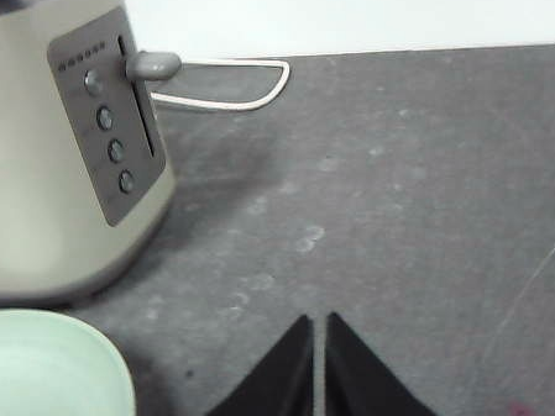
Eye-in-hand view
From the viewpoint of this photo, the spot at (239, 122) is 57.0 centimeters away.
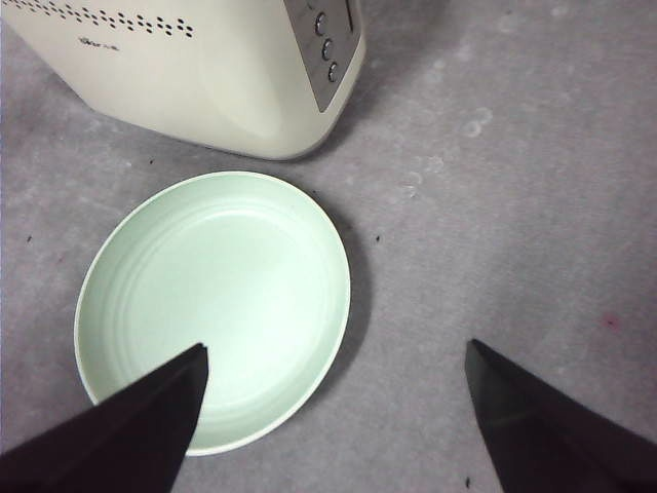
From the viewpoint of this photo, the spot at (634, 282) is 30.1 centimeters away.
